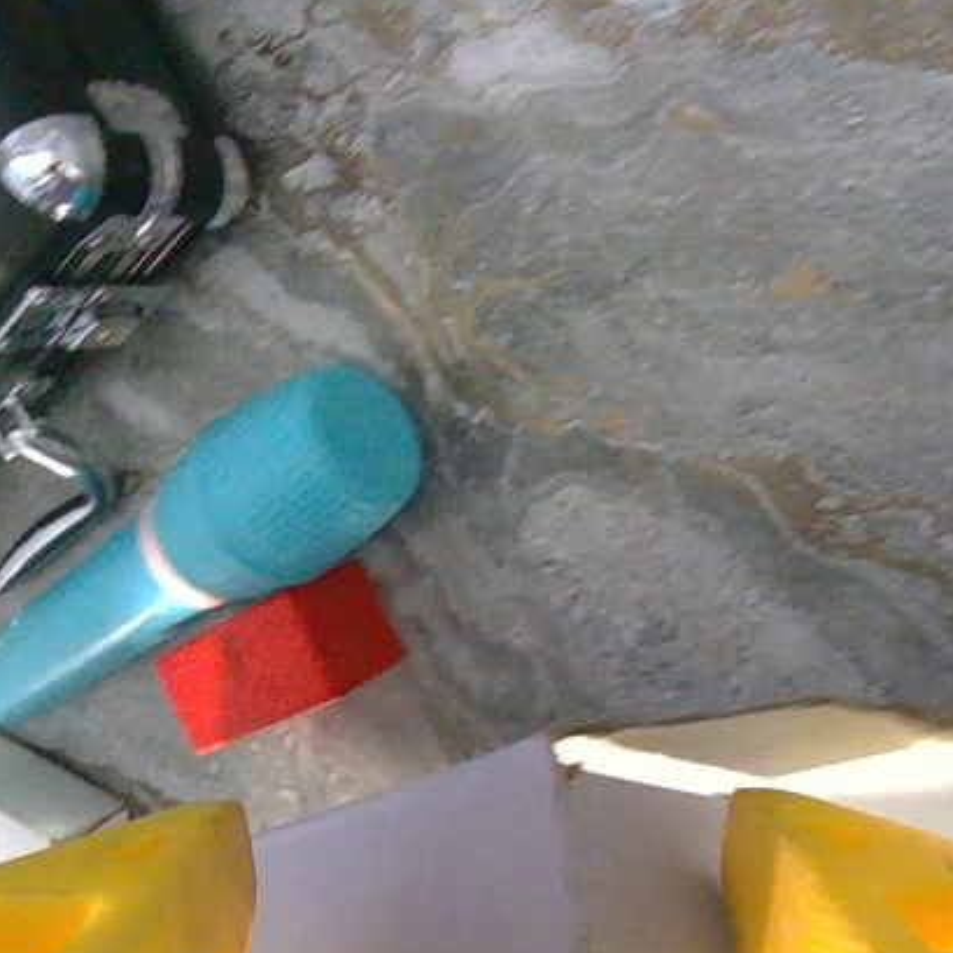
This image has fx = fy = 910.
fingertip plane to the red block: 0.117 metres
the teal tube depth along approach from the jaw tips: 0.119 metres
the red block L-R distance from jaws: Left: 0.048 metres
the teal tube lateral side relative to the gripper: Left
